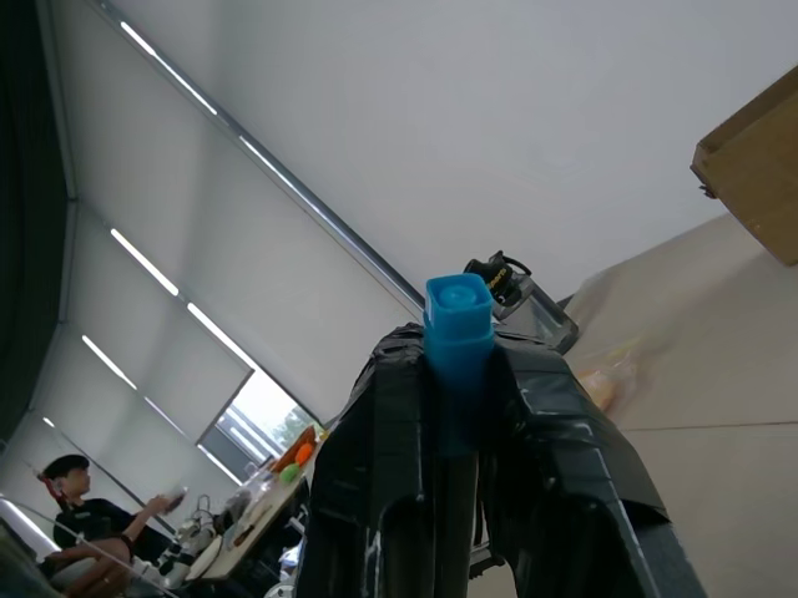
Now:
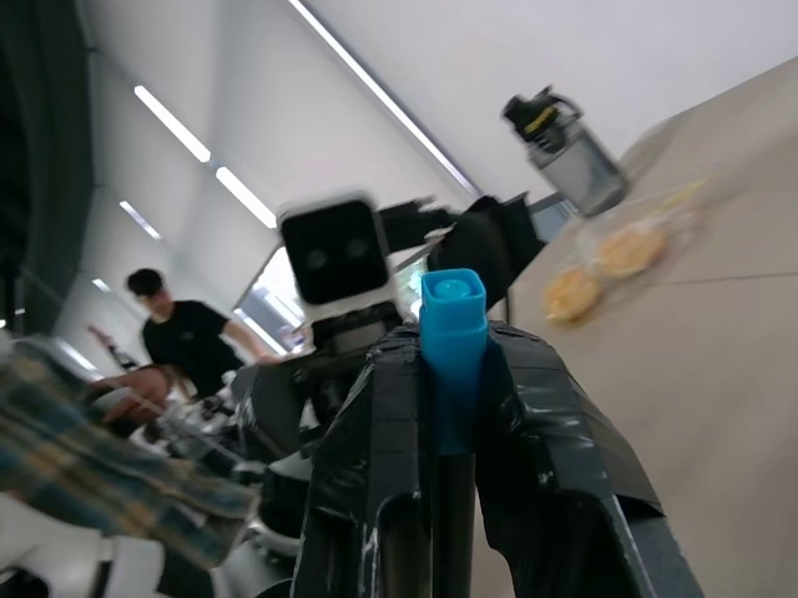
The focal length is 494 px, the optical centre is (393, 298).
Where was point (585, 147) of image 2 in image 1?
[535, 302]
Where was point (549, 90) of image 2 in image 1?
[500, 253]
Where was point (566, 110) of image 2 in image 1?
[518, 269]
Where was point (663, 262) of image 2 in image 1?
[615, 409]
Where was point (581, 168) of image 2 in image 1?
[535, 318]
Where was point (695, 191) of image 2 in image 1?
[632, 344]
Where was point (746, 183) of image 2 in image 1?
[671, 340]
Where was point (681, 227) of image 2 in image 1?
[625, 379]
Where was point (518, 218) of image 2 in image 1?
hidden
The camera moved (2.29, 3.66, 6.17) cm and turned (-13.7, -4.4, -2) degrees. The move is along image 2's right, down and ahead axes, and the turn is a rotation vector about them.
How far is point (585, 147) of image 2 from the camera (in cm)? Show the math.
Match in image 1: (535, 302)
Lens distortion: small
Without the rotation = (535, 302) rotated by (13.7, 4.4, 2) degrees = (584, 186)
Shift in y = 186 − 147 = 39 px
Pixels from centre = 186 − 298 = -112 px
Depth = (focal length × move down − pixels from centre × move ahead) ÷ shift = (494 × 3.66 − (-112) × 6.17) ÷ 39 = (1808.04 − (-691.04)) ÷ 39 = 2499.08 ÷ 39 = 64.1 cm
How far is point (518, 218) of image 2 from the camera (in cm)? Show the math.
Match in image 1: hidden, so can't triangulate
Estimated depth ≈ 90.6 cm
